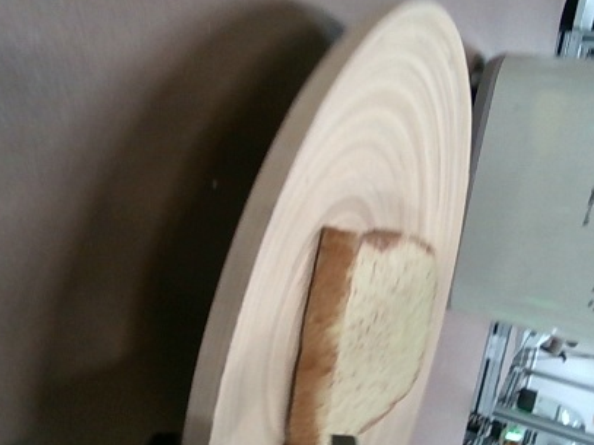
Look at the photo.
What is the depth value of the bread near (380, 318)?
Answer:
That's 26.3 centimeters.
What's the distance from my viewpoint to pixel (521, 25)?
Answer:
Maybe 71.8 centimeters.
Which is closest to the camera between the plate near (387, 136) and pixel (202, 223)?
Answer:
Looks like pixel (202, 223).
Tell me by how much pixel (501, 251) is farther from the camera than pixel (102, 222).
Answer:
The gap is 35.4 centimeters.
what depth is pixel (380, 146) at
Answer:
I'd estimate 25.3 centimeters.
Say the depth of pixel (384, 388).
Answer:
30.4 centimeters from the camera.
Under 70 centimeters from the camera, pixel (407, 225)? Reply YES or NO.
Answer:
YES
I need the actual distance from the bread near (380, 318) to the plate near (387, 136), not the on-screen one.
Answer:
It comes to 8.3 centimeters.
